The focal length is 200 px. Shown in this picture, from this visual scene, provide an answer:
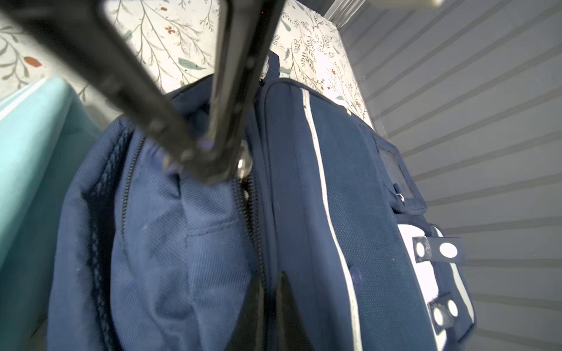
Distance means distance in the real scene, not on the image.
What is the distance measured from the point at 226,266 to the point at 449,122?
0.515 metres

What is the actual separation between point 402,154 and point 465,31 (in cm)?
24.2

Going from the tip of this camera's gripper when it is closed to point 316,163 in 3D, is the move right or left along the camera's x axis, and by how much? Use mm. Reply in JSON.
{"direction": "right", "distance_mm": 36}

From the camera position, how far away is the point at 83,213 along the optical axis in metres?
0.102

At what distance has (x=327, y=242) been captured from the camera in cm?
12.9

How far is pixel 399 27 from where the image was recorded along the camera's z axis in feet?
1.572

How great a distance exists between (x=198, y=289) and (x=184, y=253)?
0.056ft

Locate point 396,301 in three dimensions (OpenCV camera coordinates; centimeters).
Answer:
(9.6, 9.4, 15.1)

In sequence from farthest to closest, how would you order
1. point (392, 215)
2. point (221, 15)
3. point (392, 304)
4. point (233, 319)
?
point (392, 215), point (392, 304), point (233, 319), point (221, 15)

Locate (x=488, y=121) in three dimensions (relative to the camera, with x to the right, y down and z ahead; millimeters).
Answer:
(395, -84, 359)

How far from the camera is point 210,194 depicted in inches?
3.81

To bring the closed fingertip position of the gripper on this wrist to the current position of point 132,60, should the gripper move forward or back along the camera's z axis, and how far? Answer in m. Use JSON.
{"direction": "back", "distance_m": 0.044}

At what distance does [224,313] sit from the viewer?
3.30 inches

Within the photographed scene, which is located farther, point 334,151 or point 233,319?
point 334,151

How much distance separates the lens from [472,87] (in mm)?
375

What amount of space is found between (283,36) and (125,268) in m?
0.438

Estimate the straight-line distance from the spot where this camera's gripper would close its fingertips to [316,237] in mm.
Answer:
47

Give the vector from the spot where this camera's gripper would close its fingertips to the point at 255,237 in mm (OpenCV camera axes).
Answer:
(-7, -20, 2)

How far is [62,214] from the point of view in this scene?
0.331ft

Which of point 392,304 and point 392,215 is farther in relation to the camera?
point 392,215

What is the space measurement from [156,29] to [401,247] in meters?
0.358

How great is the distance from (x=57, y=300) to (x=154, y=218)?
0.055 m

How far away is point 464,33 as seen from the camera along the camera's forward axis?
384 millimetres

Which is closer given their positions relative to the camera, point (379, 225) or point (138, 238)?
point (138, 238)

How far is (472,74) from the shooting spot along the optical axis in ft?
1.233

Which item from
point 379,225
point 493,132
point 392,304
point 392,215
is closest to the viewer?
point 392,304

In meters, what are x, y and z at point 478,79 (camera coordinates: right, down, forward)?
(0.388, -0.160, 0.369)
